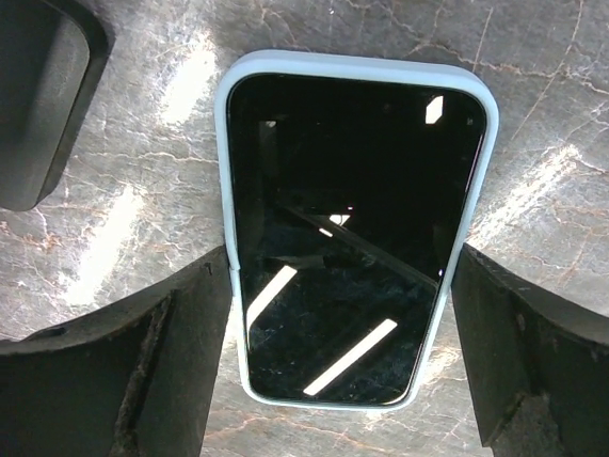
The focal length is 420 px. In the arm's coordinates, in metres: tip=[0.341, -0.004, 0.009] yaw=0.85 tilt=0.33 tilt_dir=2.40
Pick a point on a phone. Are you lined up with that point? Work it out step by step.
Phone: pixel (354, 158)
Going straight down, the gripper lands at: (342, 254)
Error right in the picture ≈ 0.004 m
Error up in the picture ≈ 0.042 m
Picture right, in the arm's axes = (cos(yaw), sin(yaw)) = (cos(0.85), sin(0.85)) = (0.660, 0.751)
Picture up, in the arm's axes = (-sin(yaw), cos(yaw)) = (-0.751, 0.660)
Move = error right × picture right + error up × picture up = 0.004 × (0.660, 0.751) + 0.042 × (-0.751, 0.660) = (-0.029, 0.031) m
Goal = tip + move = (0.341, -0.004) + (-0.029, 0.031) = (0.312, 0.027) m
Length of the move = √((-0.029)² + 0.031²) = 0.042 m
Lined up (within 0.02 m)? 0.042 ≥ 0.02, so no
